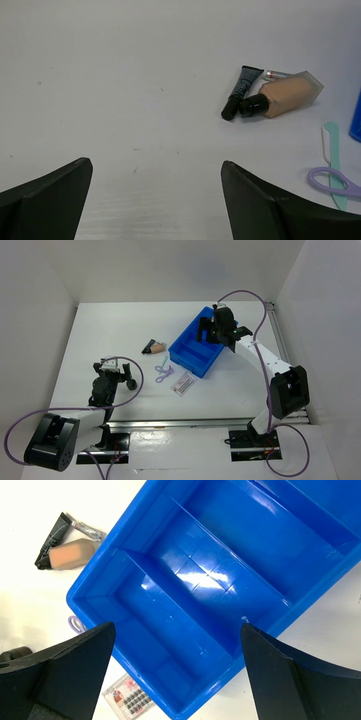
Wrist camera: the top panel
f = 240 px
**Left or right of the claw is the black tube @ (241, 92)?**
The answer is right.

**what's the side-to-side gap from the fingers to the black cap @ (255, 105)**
Should be 4.2 inches right.

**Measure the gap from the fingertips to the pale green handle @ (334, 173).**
Close to 8.0 inches.

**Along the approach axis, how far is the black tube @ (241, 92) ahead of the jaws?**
It's 5.7 inches.

